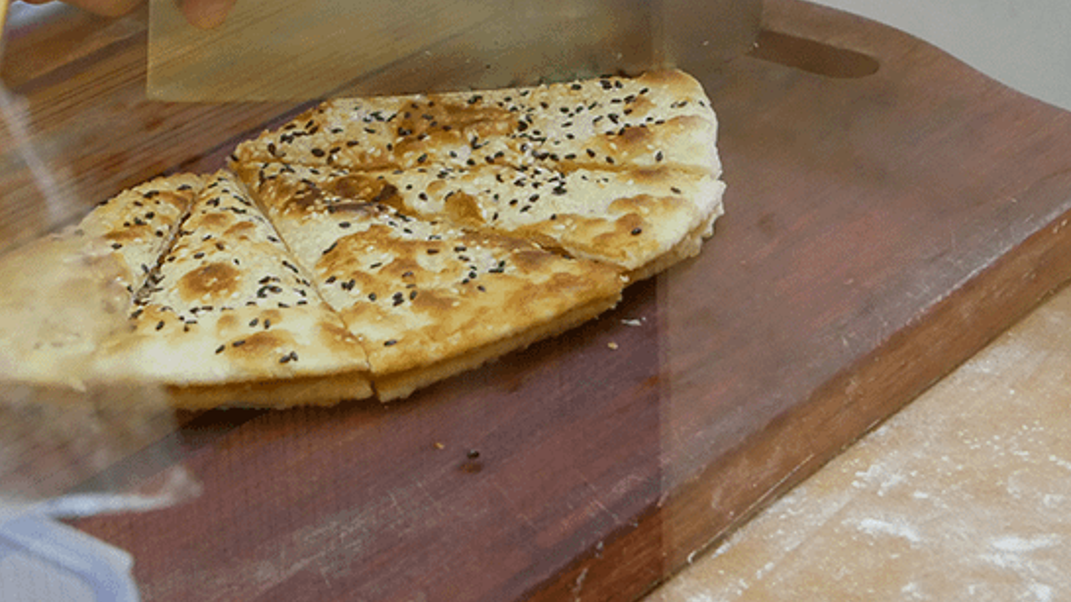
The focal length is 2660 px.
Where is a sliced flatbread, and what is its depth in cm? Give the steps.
Pixel: (505, 128)
Edges: (238, 148), (713, 120)
Apparent size = √((713 − 238)² + (148 − 120)²) = 476 px
Real size ≈ 14.5 cm
Distance from the camera = focal length × real size / apparent size = 2660 × 14.5 / 476 = 81.0 cm
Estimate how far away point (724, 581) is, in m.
0.709
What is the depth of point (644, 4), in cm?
74.4
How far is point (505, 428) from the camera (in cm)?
74.6
